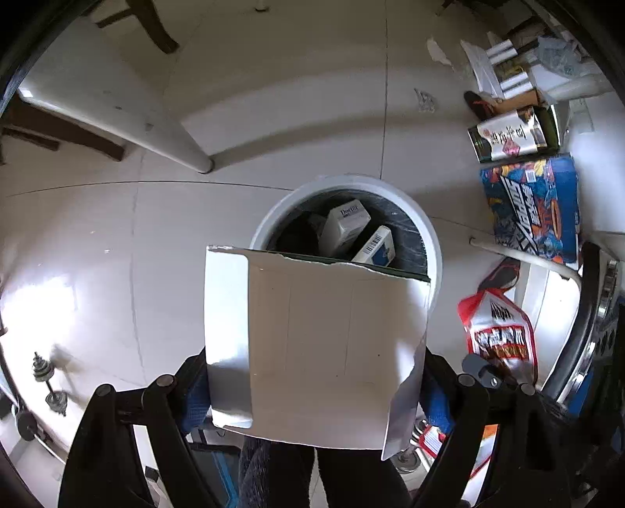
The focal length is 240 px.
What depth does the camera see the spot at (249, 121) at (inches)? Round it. 18in
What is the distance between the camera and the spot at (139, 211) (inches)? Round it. 18in
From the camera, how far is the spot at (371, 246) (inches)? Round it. 13in
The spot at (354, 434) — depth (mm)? 80mm
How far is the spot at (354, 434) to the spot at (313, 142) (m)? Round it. 0.54m
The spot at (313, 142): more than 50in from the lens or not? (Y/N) N
